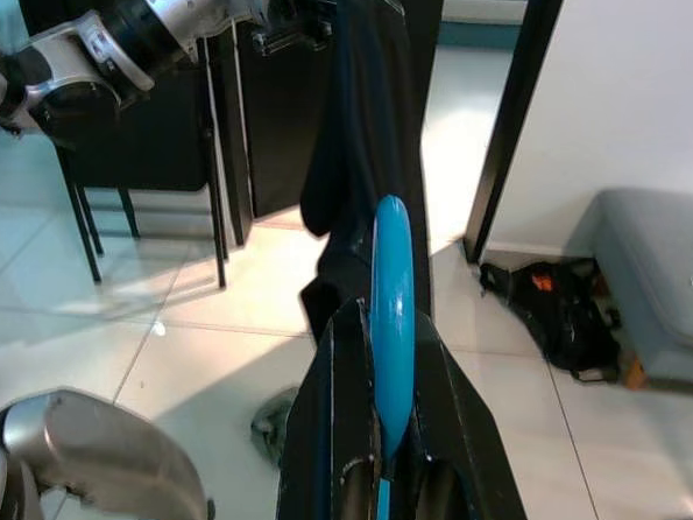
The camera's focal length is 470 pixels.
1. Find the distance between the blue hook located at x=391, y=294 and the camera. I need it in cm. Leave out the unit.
7.3
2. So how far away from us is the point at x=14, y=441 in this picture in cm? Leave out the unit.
38.8
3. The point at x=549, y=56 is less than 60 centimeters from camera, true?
No.
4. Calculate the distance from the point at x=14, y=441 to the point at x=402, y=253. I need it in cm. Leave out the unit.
45.2
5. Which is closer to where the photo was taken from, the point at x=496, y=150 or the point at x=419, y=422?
point at x=419, y=422
